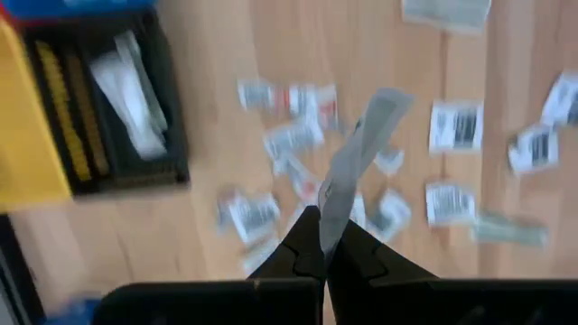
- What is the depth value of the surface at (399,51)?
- about 0.290m
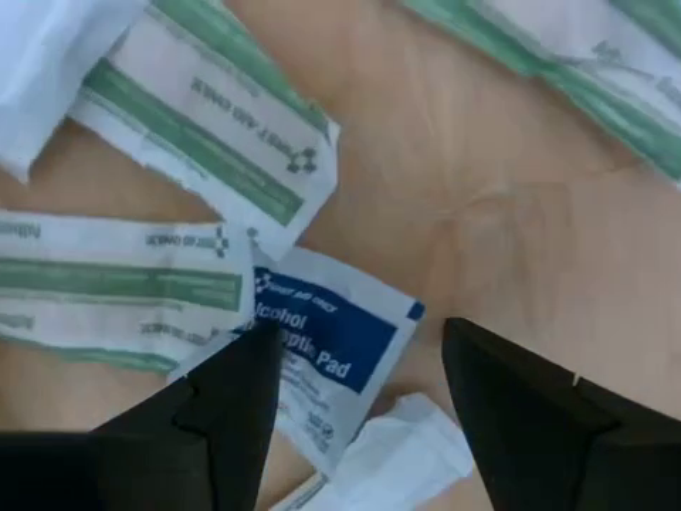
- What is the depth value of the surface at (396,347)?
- about 0.105m
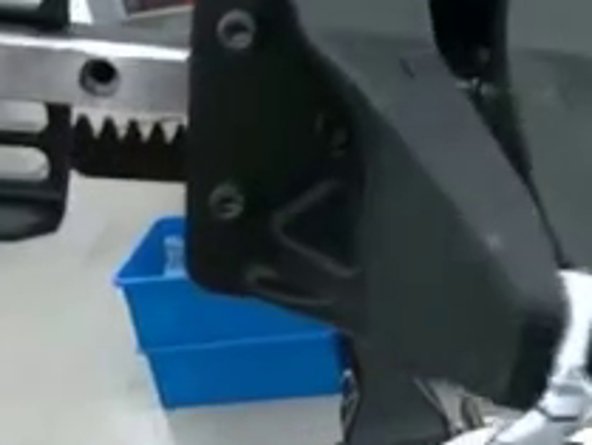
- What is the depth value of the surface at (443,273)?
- about 0.111m
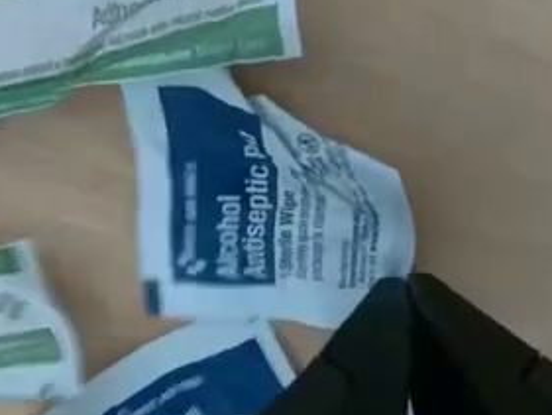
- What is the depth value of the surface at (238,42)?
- about 0.099m
